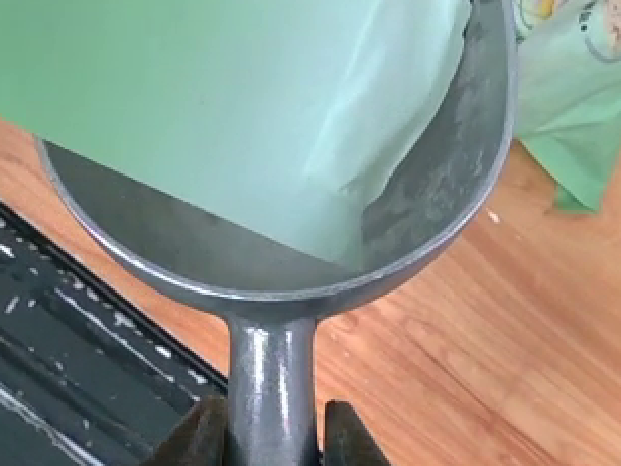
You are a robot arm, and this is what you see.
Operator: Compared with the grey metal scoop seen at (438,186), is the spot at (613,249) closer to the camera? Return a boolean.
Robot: False
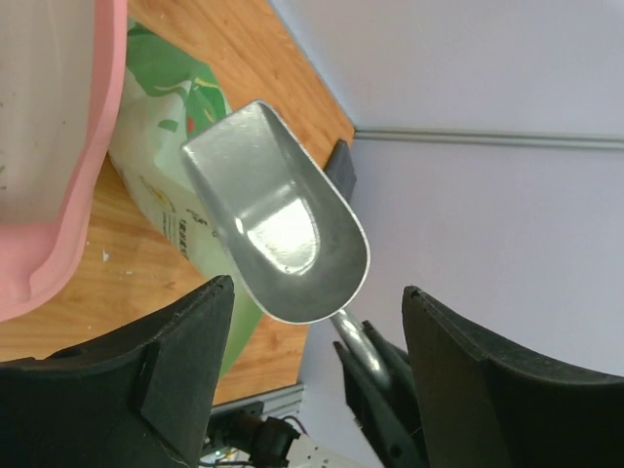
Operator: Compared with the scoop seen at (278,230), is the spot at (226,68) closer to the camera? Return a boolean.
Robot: False
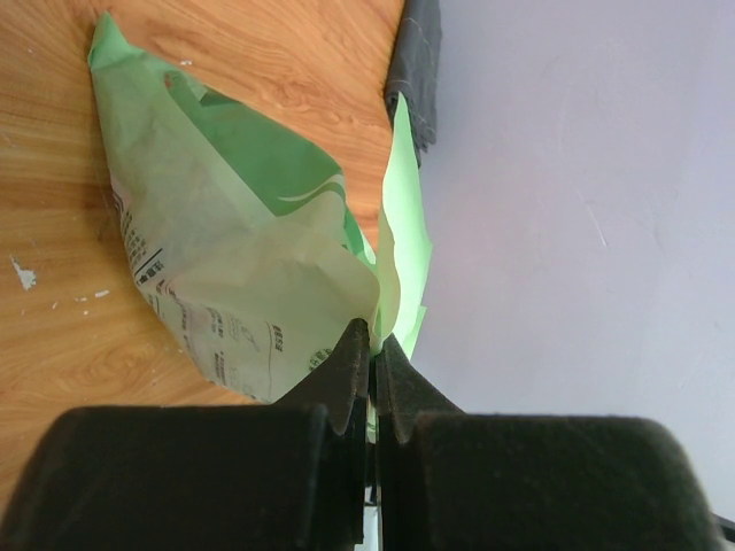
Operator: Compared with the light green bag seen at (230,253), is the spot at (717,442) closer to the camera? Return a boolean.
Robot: False
